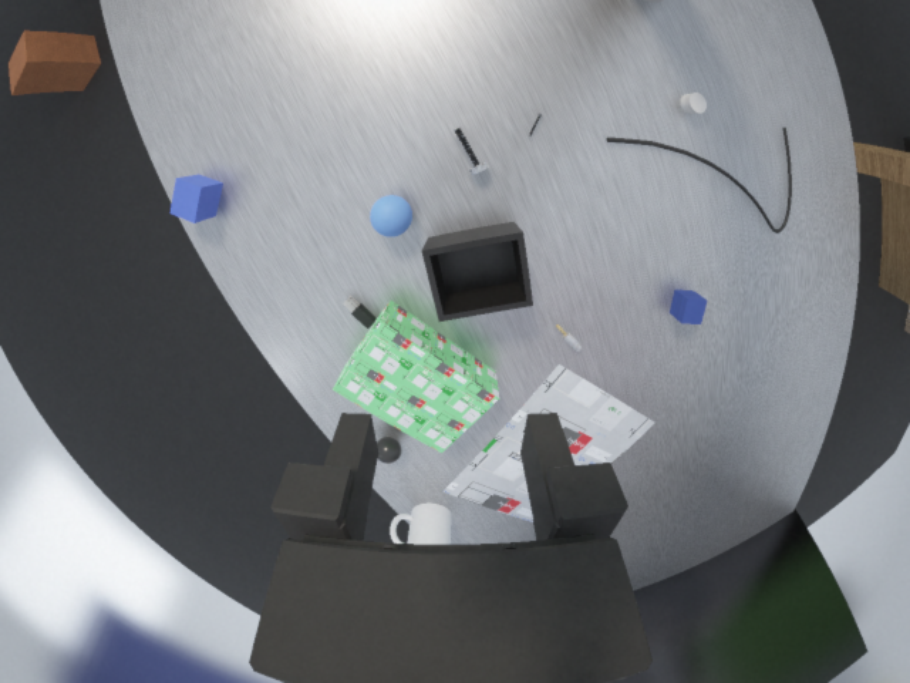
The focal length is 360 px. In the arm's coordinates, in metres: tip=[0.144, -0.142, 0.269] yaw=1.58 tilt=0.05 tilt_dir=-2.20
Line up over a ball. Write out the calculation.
Ball: at (391, 215)
Going straight down, the gripper lands at: (458, 262)
Offset right in the image ≈ -0.062 m
Offset up in the image ≈ 0.058 m
Image right, in the arm's axes = (cos(yaw), sin(yaw)) = (cos(1.58), sin(1.58)) = (-0.009, 1.000)
Image up, in the arm's axes = (-sin(yaw), cos(yaw)) = (-1.000, -0.009)
Move = offset right * image right + offset up * image up = -0.062 * (-0.009, 1.000) + 0.058 * (-1.000, -0.009) = (-0.057, -0.063) m
Target = tip + move = (0.144, -0.142) + (-0.057, -0.063) = (0.087, -0.205) m
Length of the move = sqrt((-0.057)^2 + (-0.063)^2) = 0.085 m
Lined up to begin with (within 0.02 m)? 0.085 >= 0.02, so no
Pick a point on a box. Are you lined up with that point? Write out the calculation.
Box: at (417, 379)
Going straight down, the gripper lands at: (458, 262)
Offset right in the image ≈ -0.043 m
Offset up in the image ≈ -0.114 m
Image right, in the arm's axes = (cos(yaw), sin(yaw)) = (cos(1.58), sin(1.58)) = (-0.009, 1.000)
Image up, in the arm's axes = (-sin(yaw), cos(yaw)) = (-1.000, -0.009)
Move = offset right * image right + offset up * image up = -0.043 * (-0.009, 1.000) + (-0.114) * (-1.000, -0.009) = (0.114, -0.042) m
Target = tip + move = (0.144, -0.142) + (0.114, -0.042) = (0.258, -0.184) m
Length of the move = sqrt(0.114^2 + (-0.042)^2) = 0.121 m
Lined up (within 0.02 m)? 0.121 >= 0.02, so no
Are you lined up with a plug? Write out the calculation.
Plug: at (360, 312)
Going straight down, the gripper lands at: (458, 262)
Offset right in the image ≈ -0.112 m
Offset up in the image ≈ -0.055 m
Image right, in the arm's axes = (cos(yaw), sin(yaw)) = (cos(1.58), sin(1.58)) = (-0.009, 1.000)
Image up, in the arm's axes = (-sin(yaw), cos(yaw)) = (-1.000, -0.009)
Move = offset right * image right + offset up * image up = -0.112 * (-0.009, 1.000) + (-0.055) * (-1.000, -0.009) = (0.056, -0.112) m
Target = tip + move = (0.144, -0.142) + (0.056, -0.112) = (0.200, -0.254) m
Length of the move = sqrt(0.056^2 + (-0.112)^2) = 0.125 m
Lined up (within 0.02 m)? 0.125 >= 0.02, so no
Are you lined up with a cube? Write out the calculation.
Cube: at (687, 306)
Going straight down, the gripper lands at: (458, 262)
Offset right in the image ≈ 0.274 m
Offset up in the image ≈ -0.029 m
Image right, in the arm's axes = (cos(yaw), sin(yaw)) = (cos(1.58), sin(1.58)) = (-0.009, 1.000)
Image up, in the arm's axes = (-sin(yaw), cos(yaw)) = (-1.000, -0.009)
Move = offset right * image right + offset up * image up = 0.274 * (-0.009, 1.000) + (-0.029) * (-1.000, -0.009) = (0.027, 0.274) m
Target = tip + move = (0.144, -0.142) + (0.027, 0.274) = (0.171, 0.132) m
Length of the move = sqrt(0.027^2 + 0.274^2) = 0.275 m
Lined up (within 0.02 m)? 0.275 >= 0.02, so no
